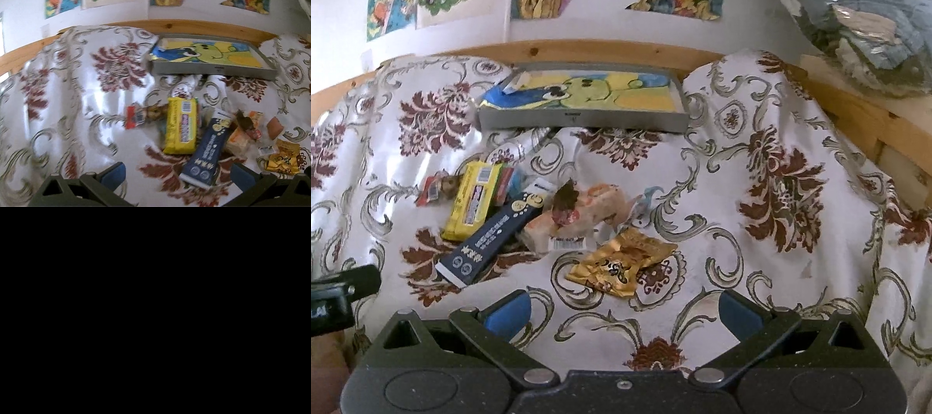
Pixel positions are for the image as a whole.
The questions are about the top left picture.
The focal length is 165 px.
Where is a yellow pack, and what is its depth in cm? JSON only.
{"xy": [181, 128], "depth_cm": 27.9}
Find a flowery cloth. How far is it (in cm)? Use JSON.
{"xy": [66, 108], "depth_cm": 25.9}
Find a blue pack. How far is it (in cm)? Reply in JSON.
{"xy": [206, 147], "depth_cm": 25.5}
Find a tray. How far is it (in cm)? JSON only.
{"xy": [210, 70], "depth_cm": 39.8}
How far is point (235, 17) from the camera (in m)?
0.56
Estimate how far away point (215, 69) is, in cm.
39.6
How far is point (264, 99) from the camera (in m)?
0.37
